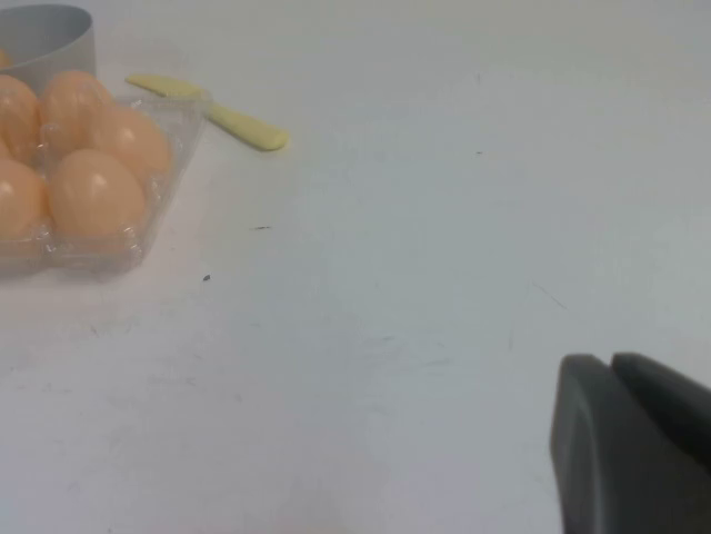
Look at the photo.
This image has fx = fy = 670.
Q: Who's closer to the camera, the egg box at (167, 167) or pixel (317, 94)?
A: the egg box at (167, 167)
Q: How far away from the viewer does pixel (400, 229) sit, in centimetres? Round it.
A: around 35 cm
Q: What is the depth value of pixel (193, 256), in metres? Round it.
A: around 0.35 m
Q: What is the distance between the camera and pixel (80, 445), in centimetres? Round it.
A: around 27 cm
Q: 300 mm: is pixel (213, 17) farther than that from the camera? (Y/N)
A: Y
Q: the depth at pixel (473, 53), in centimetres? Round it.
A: around 50 cm
